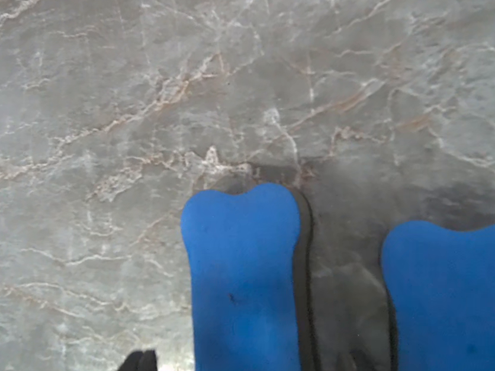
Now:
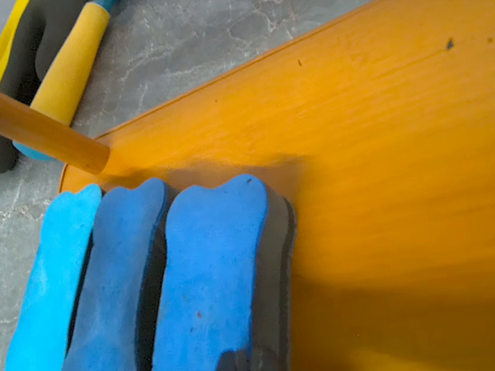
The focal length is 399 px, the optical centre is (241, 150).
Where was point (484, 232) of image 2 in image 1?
out of view
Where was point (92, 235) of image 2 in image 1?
out of view
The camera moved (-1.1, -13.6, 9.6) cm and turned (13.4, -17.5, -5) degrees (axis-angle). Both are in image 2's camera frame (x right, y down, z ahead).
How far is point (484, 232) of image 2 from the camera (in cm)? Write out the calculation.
Same point in image 1: out of view, so can't triangulate
Estimated depth ≈ 9.8 cm
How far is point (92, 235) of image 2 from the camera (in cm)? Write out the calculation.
Same point in image 1: out of view, so can't triangulate
Estimated depth ≈ 15.0 cm
